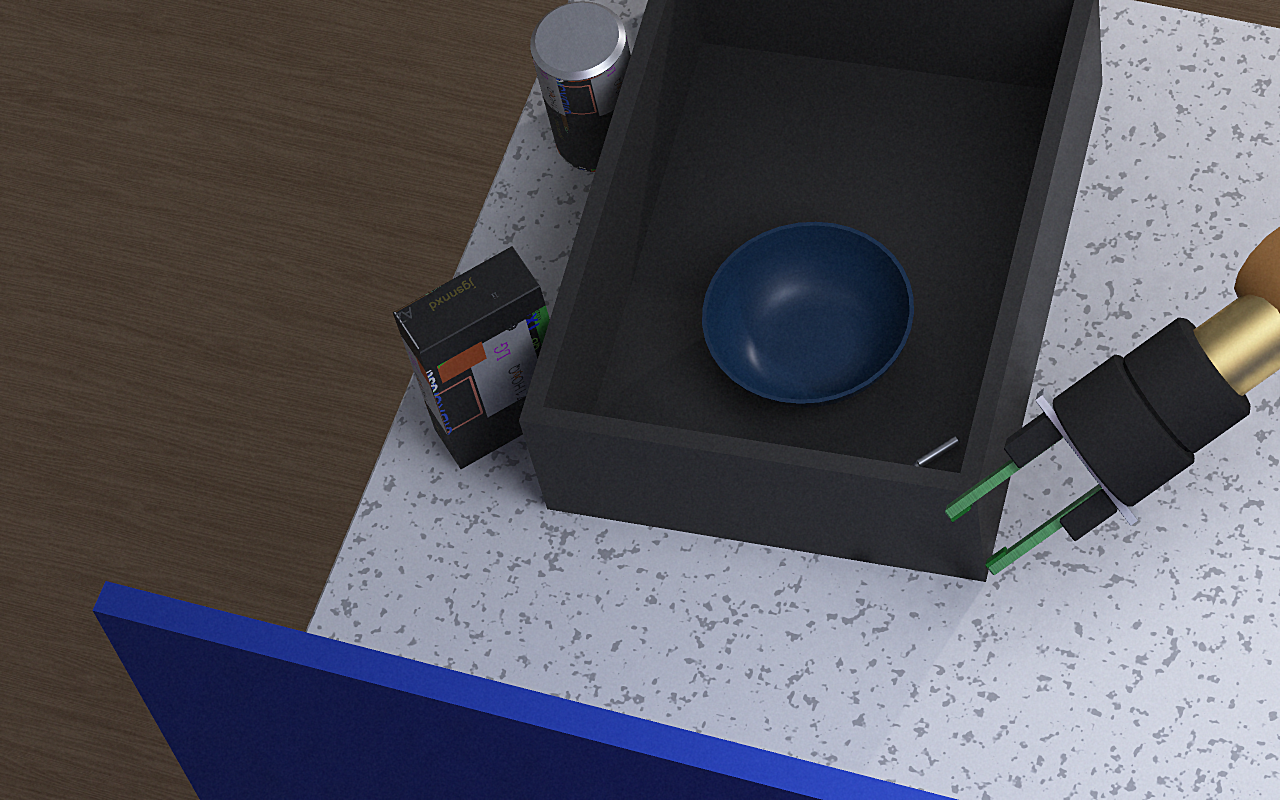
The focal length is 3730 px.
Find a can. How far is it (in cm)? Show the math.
Position in the image: (580, 76)
Edge pixels: (543, 98), (624, 76)
Apparent size = sqrt((624 - 543)^2 + (98 - 76)^2) = 84 px
Physical size ≈ 5.9 cm
Distance from the camera = focal length * physical size / apparent size = 3730 * 5.9 / 84 = 262.0 cm
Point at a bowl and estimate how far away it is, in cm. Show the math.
Position in the image: (808, 314)
Edge pixels: (737, 384), (879, 242)
Apparent size = sqrt((879 - 737)^2 + (384 - 242)^2) = 201 px
Physical size ≈ 13.7 cm
Distance from the camera = focal length * physical size / apparent size = 3730 * 13.7 / 201 = 254.2 cm
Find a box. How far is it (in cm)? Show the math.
Position in the image: (476, 353)
Edge pixels: (422, 393), (548, 323)
Apparent size = sqrt((548 - 422)^2 + (393 - 323)^2) = 144 px
Physical size ≈ 9.4 cm
Distance from the camera = focal length * physical size / apparent size = 3730 * 9.4 / 144 = 243.5 cm
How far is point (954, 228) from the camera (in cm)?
256.8
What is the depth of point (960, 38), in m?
2.59
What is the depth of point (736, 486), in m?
2.40
